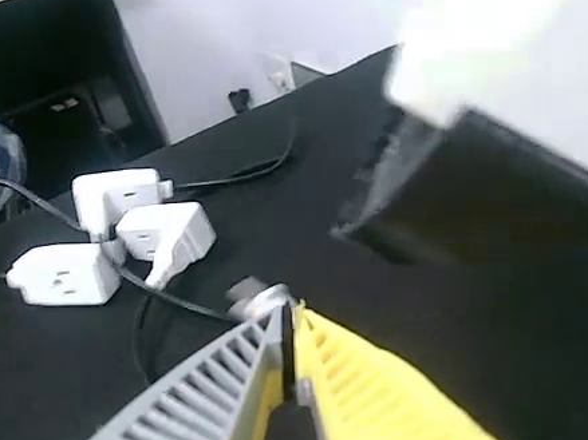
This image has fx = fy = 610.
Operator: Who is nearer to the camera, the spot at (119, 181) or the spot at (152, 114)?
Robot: The closer one is the spot at (119, 181).
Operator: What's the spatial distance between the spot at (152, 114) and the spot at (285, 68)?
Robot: Roughly 40.8 cm in a straight line.
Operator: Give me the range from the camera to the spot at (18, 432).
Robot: Maybe 28.6 cm.
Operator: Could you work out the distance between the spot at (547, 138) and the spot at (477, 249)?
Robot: Just about 2.5 cm.
